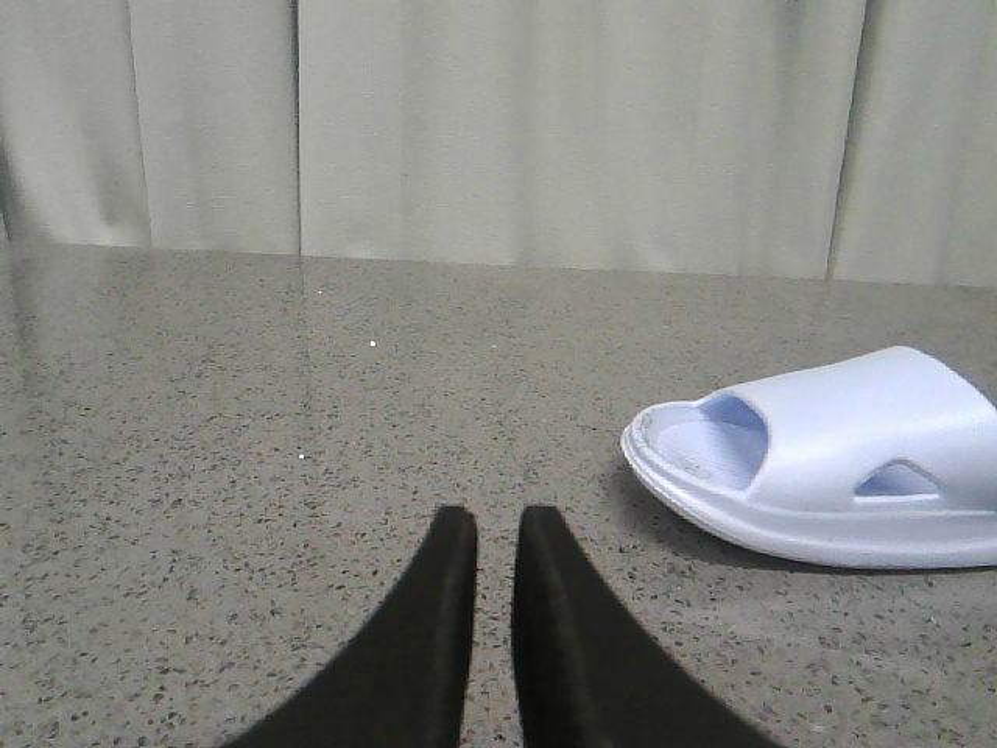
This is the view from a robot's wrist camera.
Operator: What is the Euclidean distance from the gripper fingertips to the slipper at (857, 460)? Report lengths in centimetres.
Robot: Something like 19.4 cm.
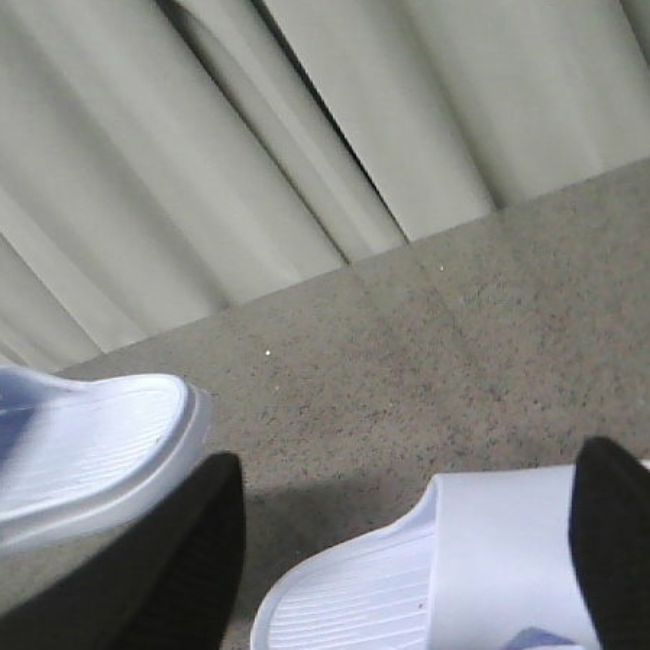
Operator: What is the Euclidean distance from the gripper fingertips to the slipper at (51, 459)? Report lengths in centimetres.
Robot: Something like 30.2 cm.
